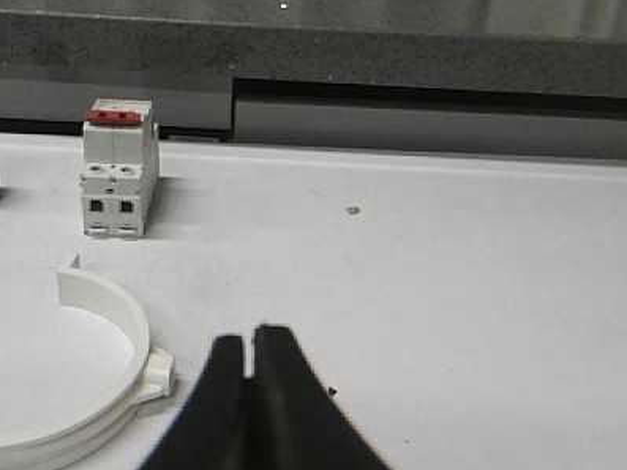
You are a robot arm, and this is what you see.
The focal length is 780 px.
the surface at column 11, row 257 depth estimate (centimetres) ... 44.3
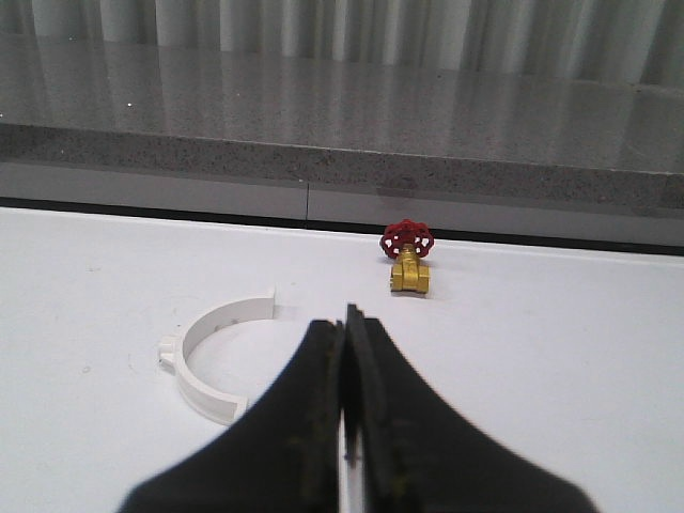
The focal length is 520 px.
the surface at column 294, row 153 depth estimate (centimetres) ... 55.0
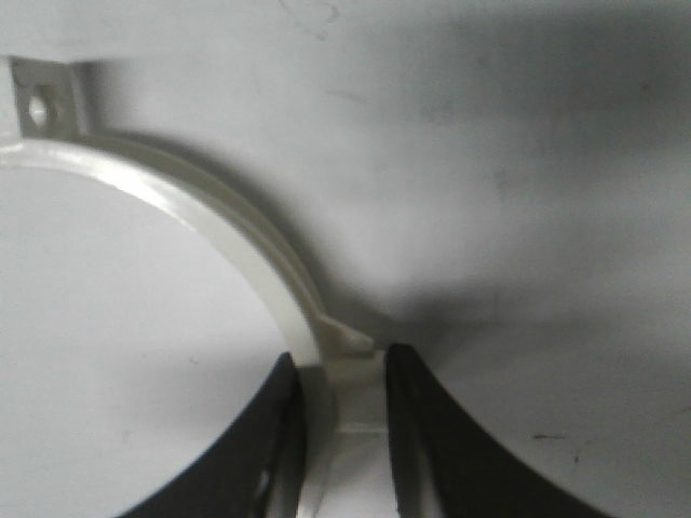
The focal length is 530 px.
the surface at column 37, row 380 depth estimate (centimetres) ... 14.6
